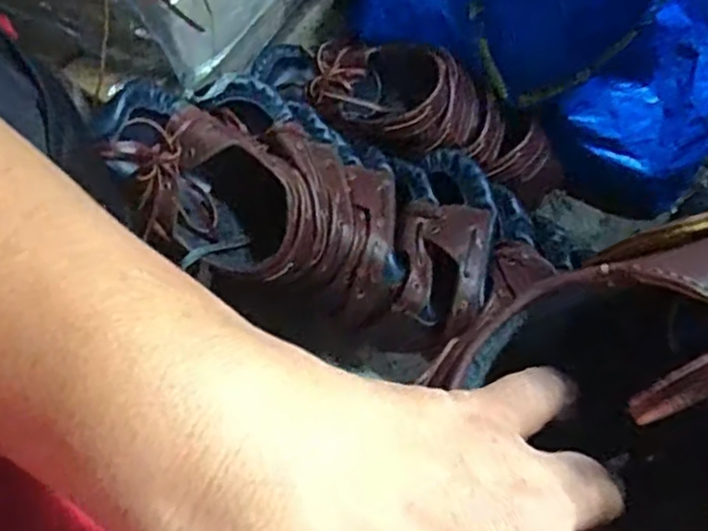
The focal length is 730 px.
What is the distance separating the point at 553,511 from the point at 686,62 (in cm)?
68.0

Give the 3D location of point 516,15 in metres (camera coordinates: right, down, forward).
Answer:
(0.160, -0.246, 0.719)

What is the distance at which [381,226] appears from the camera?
72.4cm

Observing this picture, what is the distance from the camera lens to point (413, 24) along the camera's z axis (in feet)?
2.561

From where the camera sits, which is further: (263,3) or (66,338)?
(263,3)

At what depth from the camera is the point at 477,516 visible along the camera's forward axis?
0.172 m

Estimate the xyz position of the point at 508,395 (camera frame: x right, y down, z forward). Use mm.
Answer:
(44, 37, 207)

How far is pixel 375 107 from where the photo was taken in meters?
0.785

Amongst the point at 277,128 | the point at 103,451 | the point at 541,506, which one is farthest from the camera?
the point at 277,128

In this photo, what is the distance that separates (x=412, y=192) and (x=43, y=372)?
2.047 feet

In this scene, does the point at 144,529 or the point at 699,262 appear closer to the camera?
the point at 144,529

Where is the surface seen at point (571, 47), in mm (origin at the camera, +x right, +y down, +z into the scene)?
(213, -213, 717)

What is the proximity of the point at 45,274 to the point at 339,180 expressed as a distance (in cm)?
57.8

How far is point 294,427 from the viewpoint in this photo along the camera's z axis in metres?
0.161

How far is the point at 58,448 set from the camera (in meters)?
0.152

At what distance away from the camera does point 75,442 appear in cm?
15.0

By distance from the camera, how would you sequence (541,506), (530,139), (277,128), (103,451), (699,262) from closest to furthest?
(103,451) → (541,506) → (699,262) → (277,128) → (530,139)

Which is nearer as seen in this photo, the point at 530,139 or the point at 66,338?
the point at 66,338

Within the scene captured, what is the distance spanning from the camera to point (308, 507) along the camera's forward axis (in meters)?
0.154

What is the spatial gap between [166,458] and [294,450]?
27 millimetres

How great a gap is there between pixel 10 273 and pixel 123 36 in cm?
55.7

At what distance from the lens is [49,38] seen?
668 mm

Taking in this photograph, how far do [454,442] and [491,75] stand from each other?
64.9 centimetres
